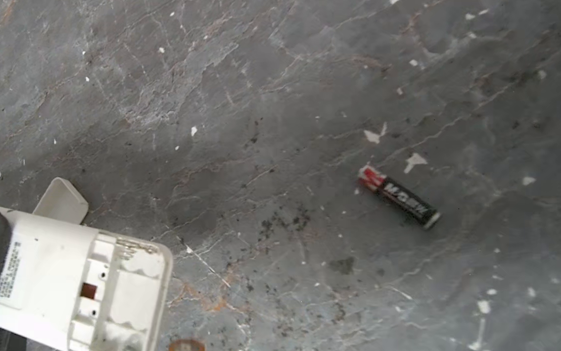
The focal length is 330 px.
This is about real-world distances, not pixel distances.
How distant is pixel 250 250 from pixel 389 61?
0.424 feet

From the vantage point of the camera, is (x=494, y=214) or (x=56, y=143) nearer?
(x=494, y=214)

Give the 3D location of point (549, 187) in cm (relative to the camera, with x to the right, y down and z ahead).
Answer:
(11.9, 0.7, 19.4)

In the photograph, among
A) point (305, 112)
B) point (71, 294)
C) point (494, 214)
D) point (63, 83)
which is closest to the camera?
point (71, 294)

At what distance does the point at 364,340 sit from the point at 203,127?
15.6cm

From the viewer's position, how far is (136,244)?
138 mm

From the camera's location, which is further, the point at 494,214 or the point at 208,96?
the point at 208,96

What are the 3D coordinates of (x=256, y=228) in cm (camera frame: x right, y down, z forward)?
(-1.7, 3.2, 21.1)

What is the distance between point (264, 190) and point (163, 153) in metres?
0.080

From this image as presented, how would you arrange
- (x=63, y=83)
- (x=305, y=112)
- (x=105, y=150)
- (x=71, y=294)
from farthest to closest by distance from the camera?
(x=63, y=83)
(x=105, y=150)
(x=305, y=112)
(x=71, y=294)

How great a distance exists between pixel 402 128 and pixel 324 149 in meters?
0.041

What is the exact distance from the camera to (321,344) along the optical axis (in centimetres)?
19.2

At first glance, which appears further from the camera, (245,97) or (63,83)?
(63,83)

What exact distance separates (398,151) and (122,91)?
0.198 metres

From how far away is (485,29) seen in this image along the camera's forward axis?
0.214 metres

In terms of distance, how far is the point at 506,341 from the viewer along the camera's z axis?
183mm

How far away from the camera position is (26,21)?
0.937 ft

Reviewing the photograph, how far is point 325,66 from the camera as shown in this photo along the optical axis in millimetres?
225

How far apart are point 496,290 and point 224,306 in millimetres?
137

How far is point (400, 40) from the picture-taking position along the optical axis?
8.66 inches

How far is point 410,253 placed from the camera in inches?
7.71

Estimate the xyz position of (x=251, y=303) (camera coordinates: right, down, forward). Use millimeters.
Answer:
(-19, 74, 202)

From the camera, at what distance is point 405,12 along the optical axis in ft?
0.732
